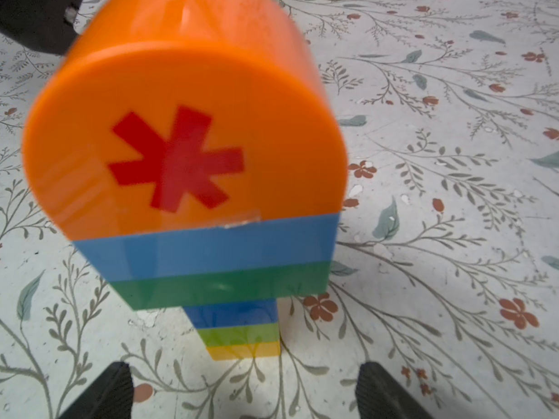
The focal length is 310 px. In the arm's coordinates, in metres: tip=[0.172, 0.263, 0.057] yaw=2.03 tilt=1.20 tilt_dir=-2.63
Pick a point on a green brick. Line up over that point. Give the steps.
Green brick: pixel (300, 280)
Where the gripper would land: (261, 413)
Error right in the image: about 0.019 m
Error up in the image: about 0.018 m
Image right, in the arm's axes = (cos(yaw), sin(yaw)) = (cos(2.03), sin(2.03)) = (-0.443, 0.896)
Image up, in the arm's axes = (-sin(yaw), cos(yaw)) = (-0.896, -0.443)
Move = error right * image right + error up * image up = 0.019 * (-0.443, 0.896) + 0.018 * (-0.896, -0.443) = (-0.025, 0.009) m
New position = tip + move = (0.172, 0.263) + (-0.025, 0.009) = (0.147, 0.272) m
Distance to move = sqrt((-0.025)^2 + 0.009^2) = 0.027 m
Already lined up (within 0.02 m)? 0.027 >= 0.02, so no
